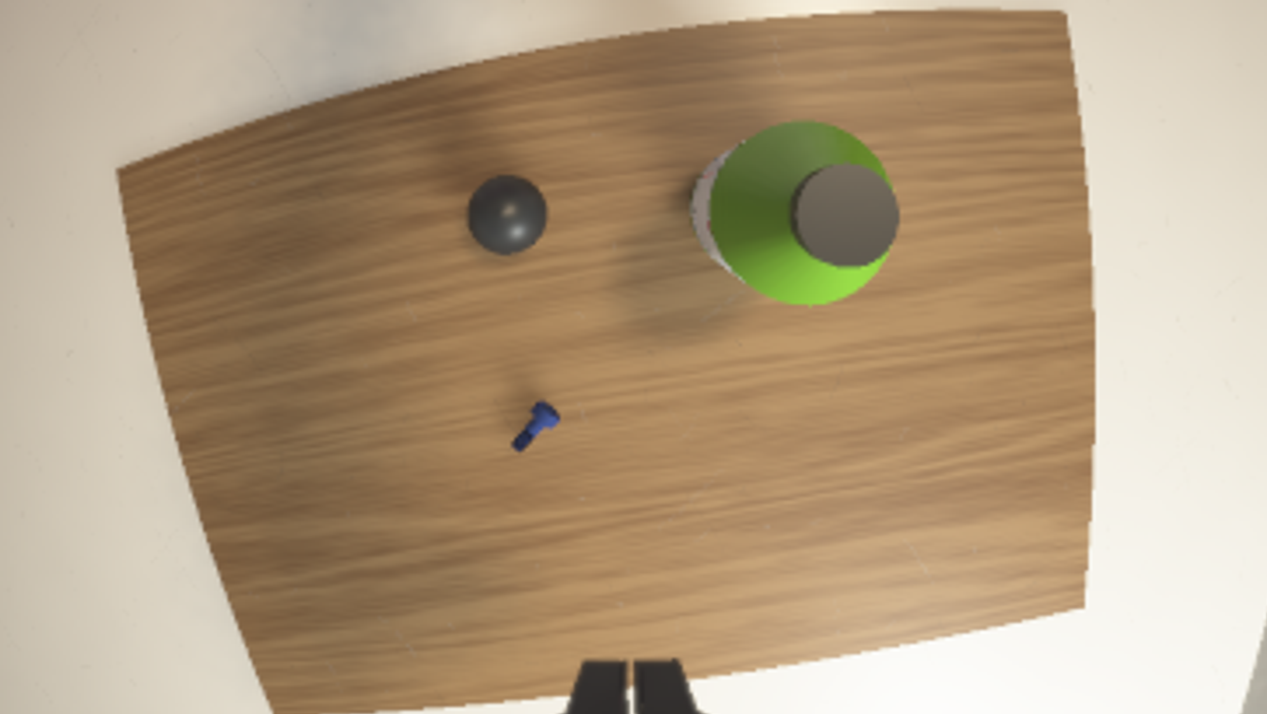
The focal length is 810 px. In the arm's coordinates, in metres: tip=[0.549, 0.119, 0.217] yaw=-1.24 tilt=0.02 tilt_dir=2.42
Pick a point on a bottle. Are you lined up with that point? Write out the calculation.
Bottle: pixel (820, 211)
Spot straight below the gripper: (636, 353)
Gap right in the image: about 0.052 m
Gap up in the image: about 0.076 m
Image right, in the arm's axes = (cos(yaw), sin(yaw)) = (cos(-1.24), sin(-1.24)) = (0.325, -0.946)
Image up, in the arm's axes = (-sin(yaw), cos(yaw)) = (0.946, 0.325)
Move = gap right * image right + gap up * image up = 0.052 * (0.325, -0.946) + 0.076 * (0.946, 0.325) = (0.089, -0.024) m
Goal = tip + move = (0.549, 0.119) + (0.089, -0.024) = (0.638, 0.095) m
Length of the move = sqrt(0.089^2 + (-0.024)^2) = 0.092 m
Lined up (within 0.02 m)? 0.092 >= 0.02, so no
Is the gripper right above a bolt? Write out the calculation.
Bolt: pixel (537, 425)
Spot straight below the gripper: (636, 353)
Gap right in the image: about -0.052 m
Gap up in the image: about -0.035 m
Image right, in the arm's axes = (cos(yaw), sin(yaw)) = (cos(-1.24), sin(-1.24)) = (0.325, -0.946)
Image up, in the arm's axes = (-sin(yaw), cos(yaw)) = (0.946, 0.325)
Move = gap right * image right + gap up * image up = -0.052 * (0.325, -0.946) + (-0.035) * (0.946, 0.325) = (-0.050, 0.038) m
Goal = tip + move = (0.549, 0.119) + (-0.050, 0.038) = (0.499, 0.157) m
Length of the move = sqrt((-0.050)^2 + 0.038^2) = 0.063 m
Lined up (within 0.02 m)? 0.063 >= 0.02, so no
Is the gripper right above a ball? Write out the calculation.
Ball: pixel (505, 215)
Spot straight below the gripper: (636, 353)
Gap right in the image: about -0.060 m
Gap up in the image: about 0.074 m
Image right, in the arm's axes = (cos(yaw), sin(yaw)) = (cos(-1.24), sin(-1.24)) = (0.325, -0.946)
Image up, in the arm's axes = (-sin(yaw), cos(yaw)) = (0.946, 0.325)
Move = gap right * image right + gap up * image up = -0.060 * (0.325, -0.946) + 0.074 * (0.946, 0.325) = (0.051, 0.081) m
Goal = tip + move = (0.549, 0.119) + (0.051, 0.081) = (0.600, 0.200) m
Length of the move = sqrt(0.051^2 + 0.081^2) = 0.096 m
Lined up (within 0.02 m)? 0.096 >= 0.02, so no
